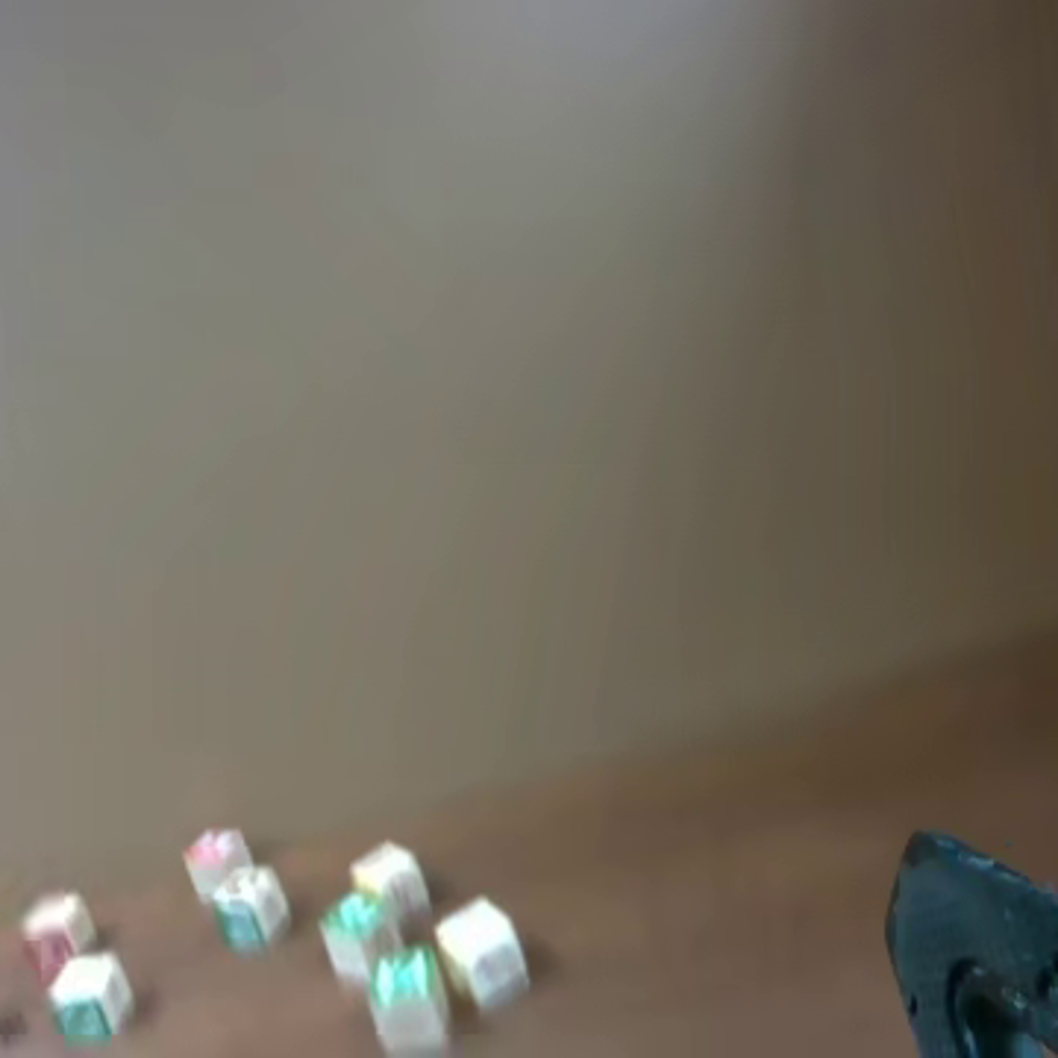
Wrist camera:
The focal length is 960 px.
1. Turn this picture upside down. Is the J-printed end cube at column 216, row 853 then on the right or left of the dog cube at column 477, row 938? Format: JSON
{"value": "right"}
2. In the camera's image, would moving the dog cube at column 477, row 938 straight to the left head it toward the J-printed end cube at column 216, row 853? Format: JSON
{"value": "yes"}
